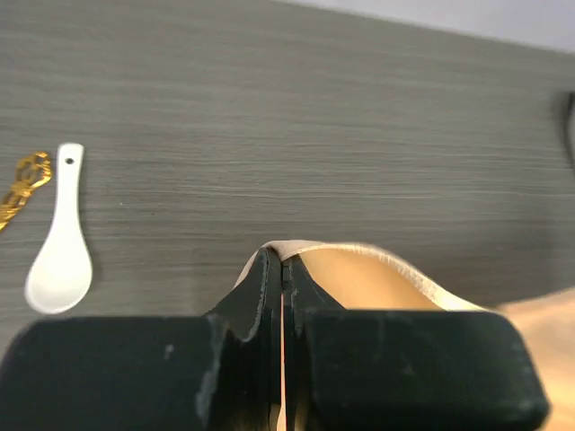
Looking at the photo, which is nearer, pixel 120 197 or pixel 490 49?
pixel 120 197

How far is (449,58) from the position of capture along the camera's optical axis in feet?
1.39

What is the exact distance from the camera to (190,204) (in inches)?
12.52

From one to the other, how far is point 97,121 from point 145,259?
128 millimetres

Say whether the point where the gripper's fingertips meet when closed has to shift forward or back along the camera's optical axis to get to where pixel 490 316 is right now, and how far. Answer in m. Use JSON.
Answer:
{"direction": "back", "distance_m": 0.115}

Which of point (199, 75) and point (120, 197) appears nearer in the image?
point (120, 197)

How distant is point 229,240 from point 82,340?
292 mm

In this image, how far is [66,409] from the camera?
2.9 cm

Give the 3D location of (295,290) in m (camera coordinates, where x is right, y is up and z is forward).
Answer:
(0.002, -0.021, 0.099)

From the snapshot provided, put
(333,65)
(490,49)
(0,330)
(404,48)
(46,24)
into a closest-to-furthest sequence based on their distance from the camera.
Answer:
(0,330) < (46,24) < (333,65) < (404,48) < (490,49)

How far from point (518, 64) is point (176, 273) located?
0.49 meters

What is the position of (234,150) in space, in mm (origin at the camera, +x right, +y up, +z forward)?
(-51, 64, 336)

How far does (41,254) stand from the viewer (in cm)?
27.3

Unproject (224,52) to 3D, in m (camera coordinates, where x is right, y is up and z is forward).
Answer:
(-0.064, 0.164, 0.348)

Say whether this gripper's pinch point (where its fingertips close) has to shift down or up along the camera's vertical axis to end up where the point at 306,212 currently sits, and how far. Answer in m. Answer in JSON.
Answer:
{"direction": "up", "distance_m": 0.023}

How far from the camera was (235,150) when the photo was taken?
13.24 inches

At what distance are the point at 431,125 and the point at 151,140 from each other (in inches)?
11.86

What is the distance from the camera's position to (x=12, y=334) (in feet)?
0.88

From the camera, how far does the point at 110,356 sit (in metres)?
0.03

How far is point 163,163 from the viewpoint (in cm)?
31.7

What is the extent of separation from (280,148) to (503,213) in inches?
10.77

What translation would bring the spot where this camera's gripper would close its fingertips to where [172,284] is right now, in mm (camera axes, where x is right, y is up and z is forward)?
(-97, -39, 154)

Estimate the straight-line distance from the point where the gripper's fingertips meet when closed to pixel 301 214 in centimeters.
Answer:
19.6

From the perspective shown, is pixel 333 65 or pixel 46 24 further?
pixel 333 65

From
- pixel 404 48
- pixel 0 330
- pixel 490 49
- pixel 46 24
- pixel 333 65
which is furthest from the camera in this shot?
pixel 490 49

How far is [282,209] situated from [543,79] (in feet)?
1.32

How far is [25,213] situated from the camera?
0.28 m
